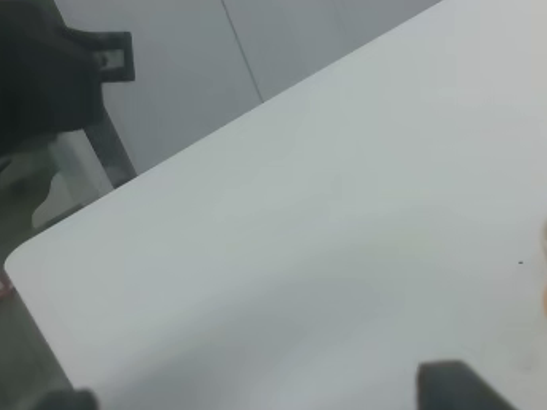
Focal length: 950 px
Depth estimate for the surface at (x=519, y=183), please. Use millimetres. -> 610
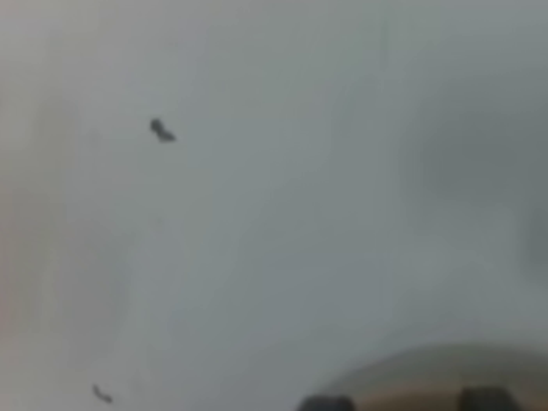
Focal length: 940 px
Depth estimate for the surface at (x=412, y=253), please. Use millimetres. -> 176
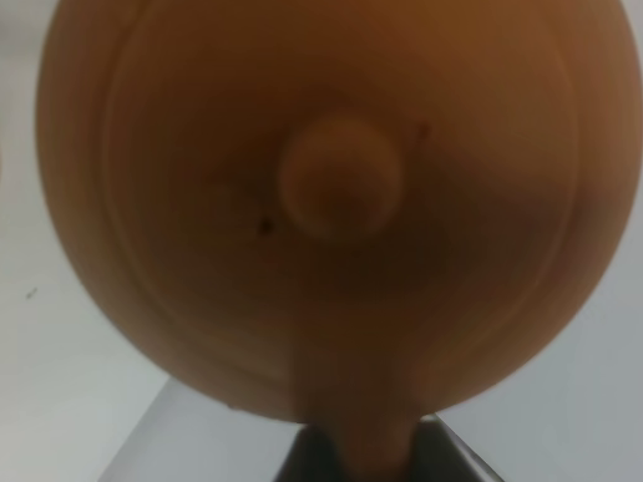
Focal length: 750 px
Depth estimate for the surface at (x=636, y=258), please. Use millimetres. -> 418
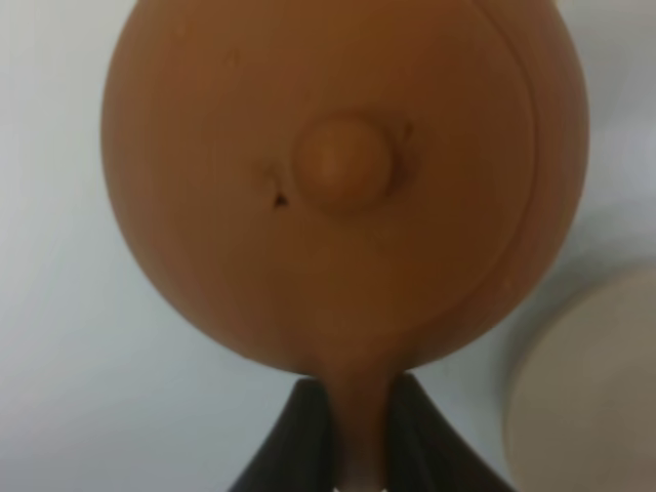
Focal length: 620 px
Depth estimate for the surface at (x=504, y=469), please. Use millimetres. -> 227
